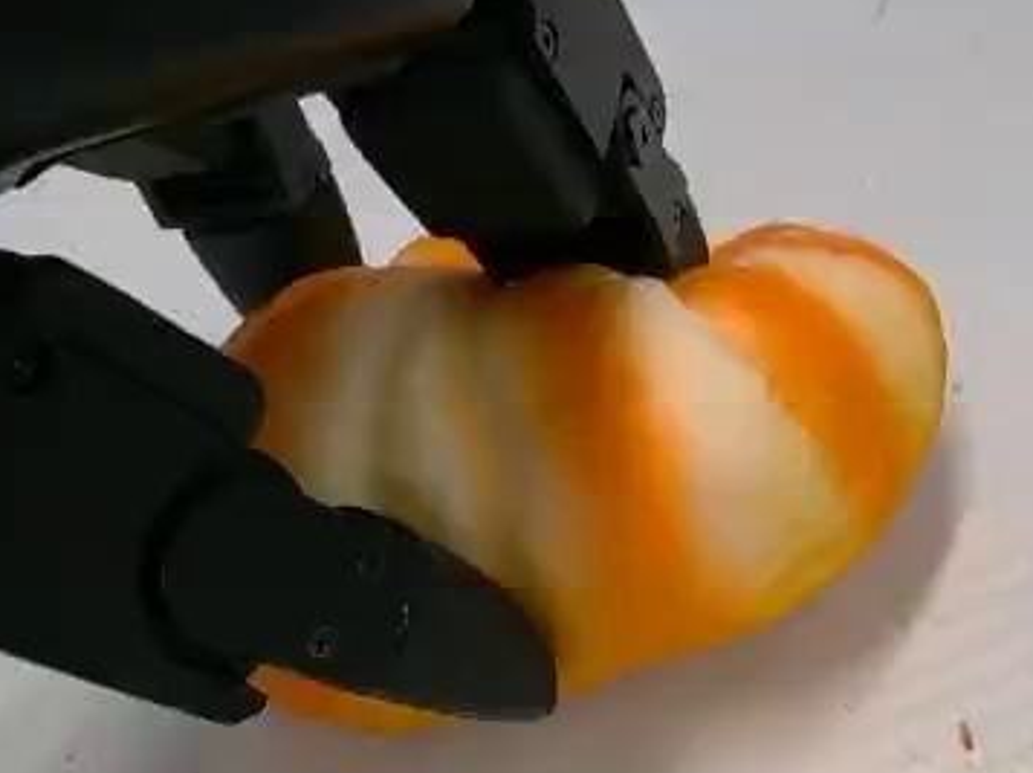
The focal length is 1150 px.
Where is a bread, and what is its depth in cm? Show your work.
Location: (684, 453)
Endpoints: (565, 274), (697, 651)
Span in pixels = sqrt((697 - 565)**2 + (651 - 274)**2) = 399 px
Actual span ~ 5.0 cm
Distance from the camera = focal length * actual span / span in pixels = 1150 * 5.0 / 399 = 14.4 cm
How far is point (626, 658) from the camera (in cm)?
14.0
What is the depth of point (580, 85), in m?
0.126
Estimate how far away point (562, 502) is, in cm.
13.3
